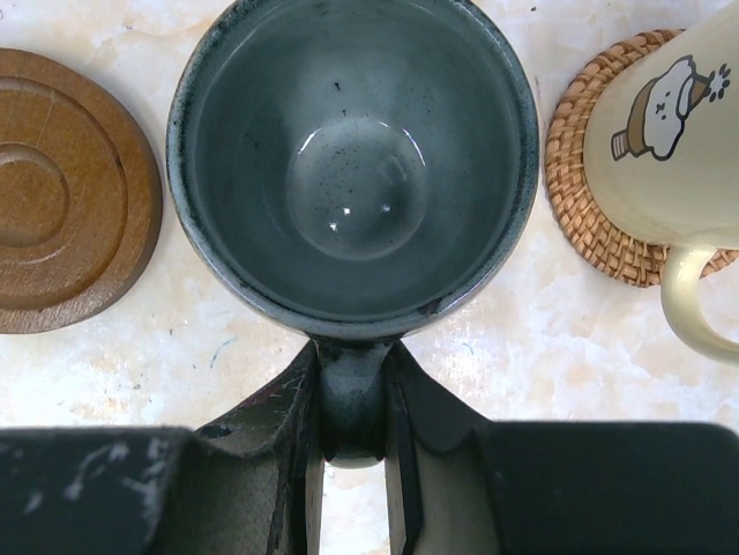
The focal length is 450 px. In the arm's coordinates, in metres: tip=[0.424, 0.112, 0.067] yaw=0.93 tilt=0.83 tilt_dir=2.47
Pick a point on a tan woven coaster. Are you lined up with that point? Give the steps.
Tan woven coaster: at (632, 260)
Where the gripper would land, going straight down: (358, 342)
Offset right in the image ≈ 0.119 m
Offset up in the image ≈ 0.028 m
Image right, in the arm's axes = (cos(yaw), sin(yaw)) = (cos(0.93), sin(0.93)) = (0.598, 0.802)
Image up, in the arm's axes = (-sin(yaw), cos(yaw)) = (-0.802, 0.598)
Move = offset right · image right + offset up · image up = 0.119 · (0.598, 0.802) + 0.028 · (-0.802, 0.598) = (0.049, 0.112) m
Goal = tip + move = (0.424, 0.112) + (0.049, 0.112) = (0.473, 0.224) m
Length of the move = √(0.049² + 0.112²) = 0.122 m
Lined up (within 0.02 m)? 0.122 ≥ 0.02, so no
